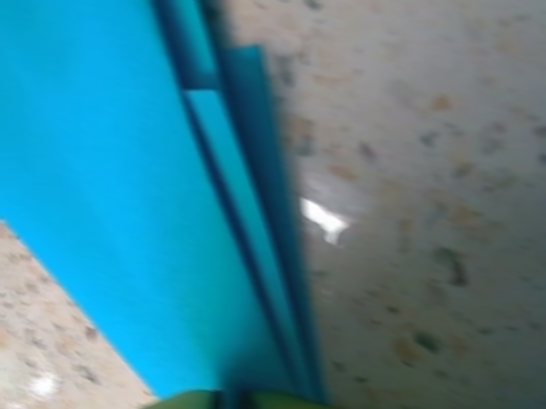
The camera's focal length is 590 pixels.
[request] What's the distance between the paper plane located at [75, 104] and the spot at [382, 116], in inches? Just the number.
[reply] 2.0
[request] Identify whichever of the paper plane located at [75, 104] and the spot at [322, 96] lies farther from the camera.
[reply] paper plane located at [75, 104]
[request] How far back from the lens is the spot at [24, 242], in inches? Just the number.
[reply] 4.7
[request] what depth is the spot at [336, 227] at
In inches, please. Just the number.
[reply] 2.9
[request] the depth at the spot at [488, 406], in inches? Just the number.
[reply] 2.7
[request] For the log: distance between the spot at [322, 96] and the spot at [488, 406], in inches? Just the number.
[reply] 1.6
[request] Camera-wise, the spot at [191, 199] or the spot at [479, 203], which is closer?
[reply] spot at [479, 203]
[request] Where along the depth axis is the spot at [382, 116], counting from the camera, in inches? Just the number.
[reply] 2.6
